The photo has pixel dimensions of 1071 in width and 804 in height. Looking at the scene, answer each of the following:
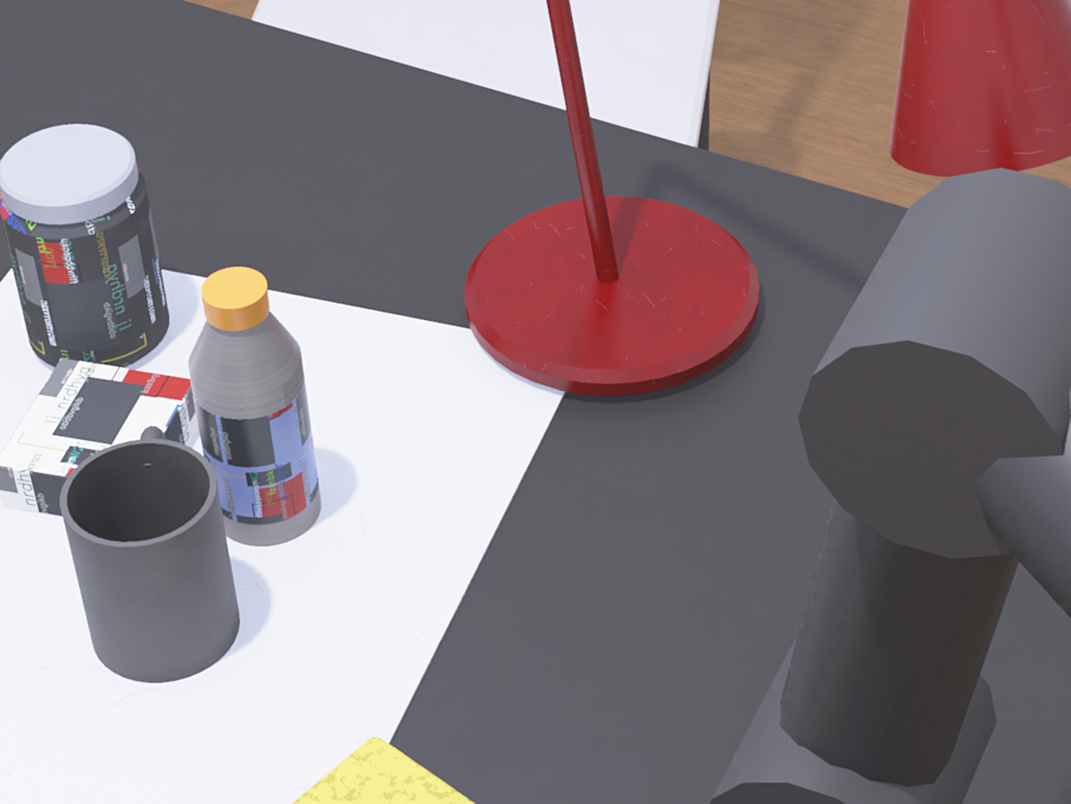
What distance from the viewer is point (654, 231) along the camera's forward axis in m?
1.321

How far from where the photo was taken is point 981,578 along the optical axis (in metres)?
0.810

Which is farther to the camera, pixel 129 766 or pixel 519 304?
pixel 519 304

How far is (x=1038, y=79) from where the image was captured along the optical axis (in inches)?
36.78

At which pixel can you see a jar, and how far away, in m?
[83,247], 1.216 m

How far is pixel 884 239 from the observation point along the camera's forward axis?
1341mm

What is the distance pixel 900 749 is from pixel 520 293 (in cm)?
47.3

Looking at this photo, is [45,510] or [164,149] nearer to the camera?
[45,510]

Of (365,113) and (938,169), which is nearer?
(938,169)

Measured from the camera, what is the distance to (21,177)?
121.8 centimetres

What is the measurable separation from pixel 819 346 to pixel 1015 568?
17.82 inches

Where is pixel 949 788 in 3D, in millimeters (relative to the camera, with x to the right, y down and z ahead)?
(154, 144, 909)

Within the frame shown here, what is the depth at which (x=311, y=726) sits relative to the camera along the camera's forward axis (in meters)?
1.090

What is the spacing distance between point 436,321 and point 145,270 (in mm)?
158

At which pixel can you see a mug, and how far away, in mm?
(161, 581), 1072 mm

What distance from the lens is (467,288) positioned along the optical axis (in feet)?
4.255

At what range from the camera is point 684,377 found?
4.086ft

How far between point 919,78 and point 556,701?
1.086 feet

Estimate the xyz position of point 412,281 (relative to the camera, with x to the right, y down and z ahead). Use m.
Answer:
(-0.067, -0.065, 1.329)
